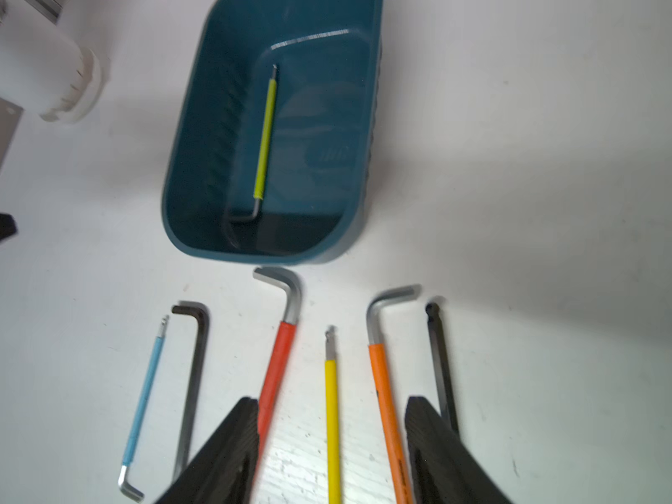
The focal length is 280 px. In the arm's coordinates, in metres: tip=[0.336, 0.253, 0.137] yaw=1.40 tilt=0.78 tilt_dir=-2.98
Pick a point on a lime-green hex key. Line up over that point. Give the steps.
Lime-green hex key: at (265, 140)
Spot straight below the gripper: (379, 369)
Error right in the picture ≈ -0.102 m
Error up in the picture ≈ 0.193 m
Picture right, in the arm's axes = (cos(yaw), sin(yaw)) = (cos(1.40), sin(1.40)) = (0.170, 0.985)
Picture up, in the arm's axes = (-sin(yaw), cos(yaw)) = (-0.985, 0.170)
Move = error right × picture right + error up × picture up = -0.102 × (0.170, 0.985) + 0.193 × (-0.985, 0.170) = (-0.207, -0.068) m
New position = tip + move = (0.336, 0.253) + (-0.207, -0.068) = (0.129, 0.185) m
Distance to move = √((-0.207)² + (-0.068)²) = 0.218 m
Lined up already (within 0.02 m)? 0.218 ≥ 0.02, so no
